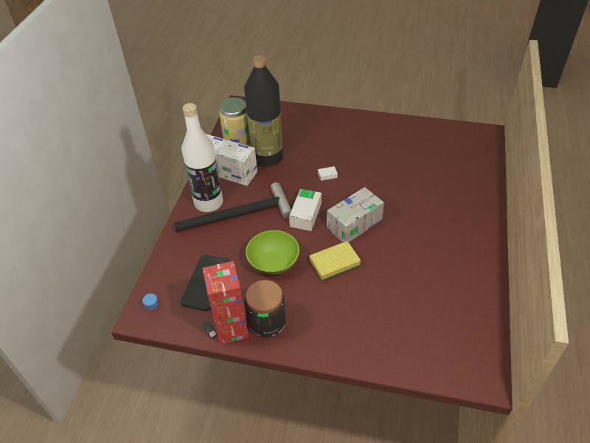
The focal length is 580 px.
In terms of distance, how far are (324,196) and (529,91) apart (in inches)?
22.05

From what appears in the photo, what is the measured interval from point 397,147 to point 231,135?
469 millimetres

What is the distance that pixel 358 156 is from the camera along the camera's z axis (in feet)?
5.282

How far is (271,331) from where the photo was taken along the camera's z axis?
3.977ft

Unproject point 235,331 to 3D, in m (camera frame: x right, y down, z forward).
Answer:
(-0.124, 0.228, 1.200)

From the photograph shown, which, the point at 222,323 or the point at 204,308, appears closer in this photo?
the point at 222,323

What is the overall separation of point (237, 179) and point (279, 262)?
0.300 m

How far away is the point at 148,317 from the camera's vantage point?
127.3 cm

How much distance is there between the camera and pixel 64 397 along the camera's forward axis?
69.39 inches

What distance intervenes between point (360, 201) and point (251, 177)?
323 mm

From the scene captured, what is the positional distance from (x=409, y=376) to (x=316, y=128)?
2.660 feet

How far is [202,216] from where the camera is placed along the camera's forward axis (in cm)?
143.8

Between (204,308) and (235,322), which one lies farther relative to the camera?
(204,308)

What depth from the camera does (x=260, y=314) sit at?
1.167 m

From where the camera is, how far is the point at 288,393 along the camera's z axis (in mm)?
1805

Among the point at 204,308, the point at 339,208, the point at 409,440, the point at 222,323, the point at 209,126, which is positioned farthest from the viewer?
the point at 209,126

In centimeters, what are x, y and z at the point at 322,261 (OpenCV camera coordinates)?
(6.4, 9.3, 133.2)

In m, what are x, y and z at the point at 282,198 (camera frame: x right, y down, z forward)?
(-0.033, -0.057, 1.470)

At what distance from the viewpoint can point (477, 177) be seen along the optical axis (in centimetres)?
153.8

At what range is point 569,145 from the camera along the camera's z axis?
254.2 cm

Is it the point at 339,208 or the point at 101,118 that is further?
the point at 101,118

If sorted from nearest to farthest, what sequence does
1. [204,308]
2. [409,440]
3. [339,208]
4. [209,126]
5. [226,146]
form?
1. [204,308]
2. [339,208]
3. [226,146]
4. [409,440]
5. [209,126]

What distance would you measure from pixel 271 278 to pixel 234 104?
0.499 metres
